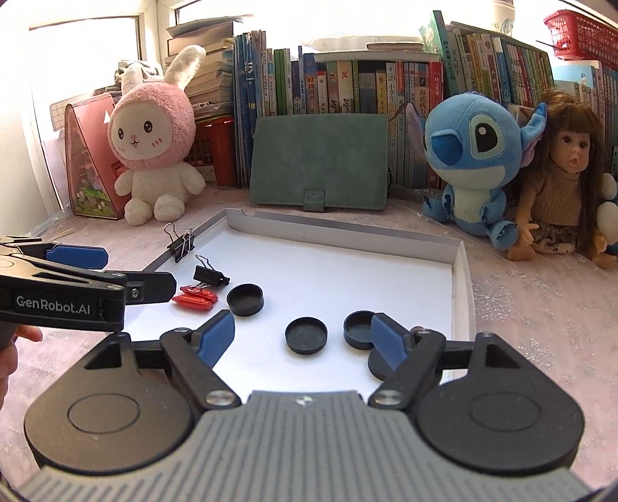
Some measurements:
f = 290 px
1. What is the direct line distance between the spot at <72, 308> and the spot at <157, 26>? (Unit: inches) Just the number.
37.2
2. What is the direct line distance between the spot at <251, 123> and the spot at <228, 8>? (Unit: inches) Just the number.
17.9
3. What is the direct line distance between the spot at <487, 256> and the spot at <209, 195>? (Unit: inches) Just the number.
18.3
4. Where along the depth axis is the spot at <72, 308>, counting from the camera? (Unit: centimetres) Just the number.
9.4
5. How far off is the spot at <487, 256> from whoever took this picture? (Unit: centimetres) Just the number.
31.0
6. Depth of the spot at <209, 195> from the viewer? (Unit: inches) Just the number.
20.1
